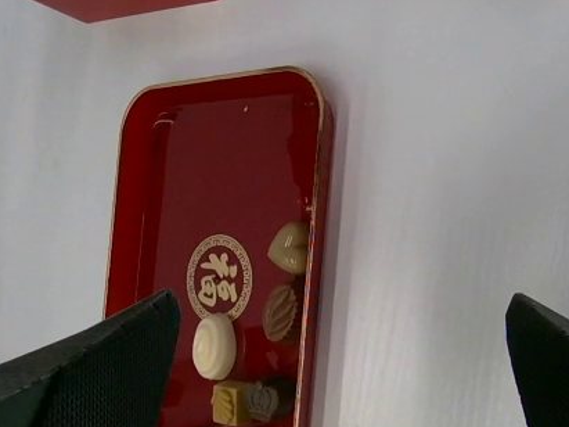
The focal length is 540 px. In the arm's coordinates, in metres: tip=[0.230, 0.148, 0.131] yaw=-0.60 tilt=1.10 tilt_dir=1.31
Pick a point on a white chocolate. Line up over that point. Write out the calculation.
White chocolate: at (215, 334)
Spot straight below the gripper: (483, 307)
Error right in the image ≈ -0.155 m
Error up in the image ≈ -0.018 m
Image right, in the arm's axes = (cos(yaw), sin(yaw)) = (cos(-0.60), sin(-0.60)) = (0.825, -0.565)
Image up, in the arm's axes = (-sin(yaw), cos(yaw)) = (0.565, 0.825)
Move = error right * image right + error up * image up = -0.155 * (0.825, -0.565) + (-0.018) * (0.565, 0.825) = (-0.138, 0.073) m
Target = tip + move = (0.230, 0.148) + (-0.138, 0.073) = (0.092, 0.221) m
Distance to move = sqrt((-0.138)^2 + 0.073^2) = 0.156 m
Lined up to begin with (within 0.02 m)? 0.156 >= 0.02, so no
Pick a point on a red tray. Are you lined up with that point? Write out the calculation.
Red tray: at (224, 154)
Spot straight below the gripper: (483, 307)
Error right in the image ≈ -0.158 m
Error up in the image ≈ 0.092 m
Image right, in the arm's axes = (cos(yaw), sin(yaw)) = (cos(-0.60), sin(-0.60)) = (0.825, -0.565)
Image up, in the arm's axes = (-sin(yaw), cos(yaw)) = (0.565, 0.825)
Move = error right * image right + error up * image up = -0.158 * (0.825, -0.565) + 0.092 * (0.565, 0.825) = (-0.078, 0.165) m
Target = tip + move = (0.230, 0.148) + (-0.078, 0.165) = (0.152, 0.313) m
Distance to move = sqrt((-0.078)^2 + 0.165^2) = 0.183 m
Lined up (within 0.02 m)? 0.183 >= 0.02, so no
